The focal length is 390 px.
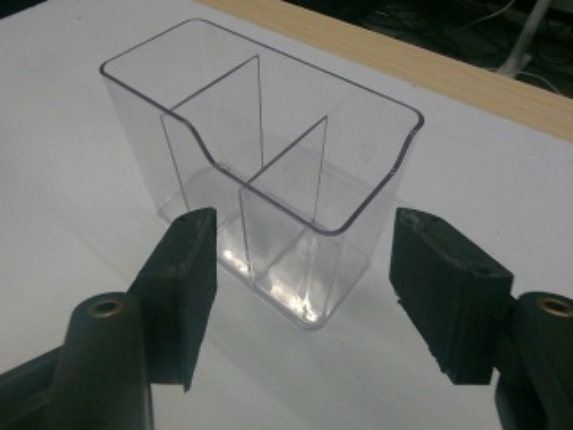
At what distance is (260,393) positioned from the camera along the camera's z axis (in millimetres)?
181

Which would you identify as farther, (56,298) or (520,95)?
(520,95)

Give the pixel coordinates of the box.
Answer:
[267,162]

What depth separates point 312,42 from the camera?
410mm

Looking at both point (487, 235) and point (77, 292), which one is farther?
point (487, 235)

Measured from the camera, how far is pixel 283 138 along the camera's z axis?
0.657 ft

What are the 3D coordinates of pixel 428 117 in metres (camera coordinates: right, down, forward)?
(0.110, -0.076, 0.306)

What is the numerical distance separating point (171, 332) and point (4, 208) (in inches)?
9.44

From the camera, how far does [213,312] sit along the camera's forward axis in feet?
0.672

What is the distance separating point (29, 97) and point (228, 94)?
241 millimetres

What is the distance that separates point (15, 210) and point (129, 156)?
0.081m

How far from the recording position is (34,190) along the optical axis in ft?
0.838

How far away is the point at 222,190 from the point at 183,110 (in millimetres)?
42

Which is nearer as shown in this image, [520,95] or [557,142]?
[557,142]

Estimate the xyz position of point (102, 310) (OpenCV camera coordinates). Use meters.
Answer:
(-0.032, 0.016, 0.065)

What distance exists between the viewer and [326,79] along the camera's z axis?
0.547 feet

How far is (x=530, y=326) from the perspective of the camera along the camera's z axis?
0.063 metres

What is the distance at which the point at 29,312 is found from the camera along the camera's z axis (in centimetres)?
20.2
